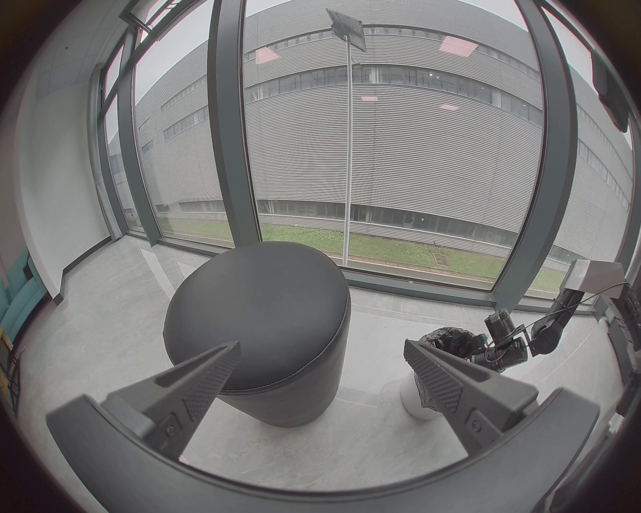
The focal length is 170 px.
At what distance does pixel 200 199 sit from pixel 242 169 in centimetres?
53.1

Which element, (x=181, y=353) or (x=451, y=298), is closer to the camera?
(x=181, y=353)

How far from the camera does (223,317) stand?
7.87 inches

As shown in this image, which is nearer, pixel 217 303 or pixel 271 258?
pixel 217 303

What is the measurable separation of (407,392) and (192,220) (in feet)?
5.49

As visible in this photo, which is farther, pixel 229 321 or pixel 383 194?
pixel 383 194

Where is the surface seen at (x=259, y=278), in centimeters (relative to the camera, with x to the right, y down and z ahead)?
(-9.7, 3.2, 26.5)

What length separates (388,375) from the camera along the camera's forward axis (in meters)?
0.51

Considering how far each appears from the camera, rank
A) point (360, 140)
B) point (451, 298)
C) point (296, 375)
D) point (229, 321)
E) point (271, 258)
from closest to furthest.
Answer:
point (296, 375) → point (229, 321) → point (271, 258) → point (360, 140) → point (451, 298)

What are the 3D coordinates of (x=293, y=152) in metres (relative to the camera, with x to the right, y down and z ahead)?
(-0.125, -0.483, 0.716)

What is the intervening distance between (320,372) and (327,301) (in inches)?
3.64

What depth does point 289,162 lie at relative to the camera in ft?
2.46

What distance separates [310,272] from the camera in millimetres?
281

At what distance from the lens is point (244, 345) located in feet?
0.56

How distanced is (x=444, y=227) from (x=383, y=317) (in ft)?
1.63

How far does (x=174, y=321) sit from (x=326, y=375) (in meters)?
0.23

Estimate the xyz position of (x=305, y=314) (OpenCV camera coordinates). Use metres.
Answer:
(-0.019, 0.071, 0.211)

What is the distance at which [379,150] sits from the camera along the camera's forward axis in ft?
2.01

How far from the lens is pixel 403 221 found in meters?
0.73

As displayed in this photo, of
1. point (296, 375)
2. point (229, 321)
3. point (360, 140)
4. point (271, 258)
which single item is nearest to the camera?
point (296, 375)

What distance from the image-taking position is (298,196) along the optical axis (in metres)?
0.83

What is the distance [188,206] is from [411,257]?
1571mm

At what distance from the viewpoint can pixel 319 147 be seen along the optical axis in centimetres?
67.6
